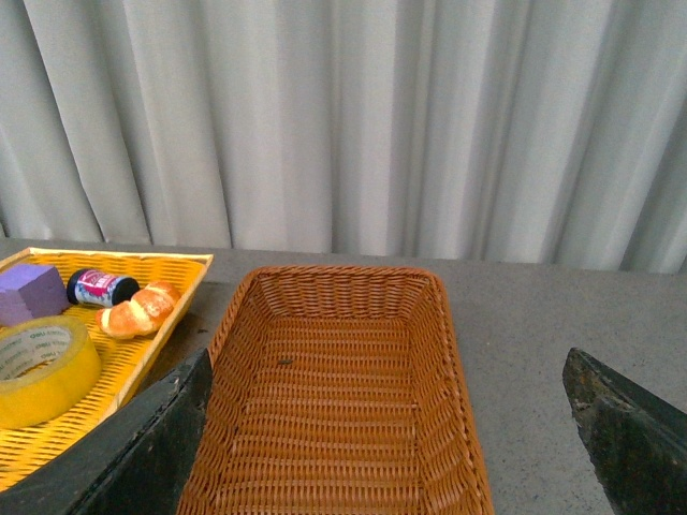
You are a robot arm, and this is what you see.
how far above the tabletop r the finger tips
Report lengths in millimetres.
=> 275 millimeters
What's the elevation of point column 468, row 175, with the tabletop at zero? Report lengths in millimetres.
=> 144 millimeters
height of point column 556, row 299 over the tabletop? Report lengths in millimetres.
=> 0 millimeters
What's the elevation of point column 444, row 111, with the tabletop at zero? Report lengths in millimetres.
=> 233 millimeters
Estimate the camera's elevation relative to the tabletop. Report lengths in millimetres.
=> 344 millimeters
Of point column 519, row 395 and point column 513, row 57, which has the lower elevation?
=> point column 519, row 395
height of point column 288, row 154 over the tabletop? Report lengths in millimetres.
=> 173 millimeters
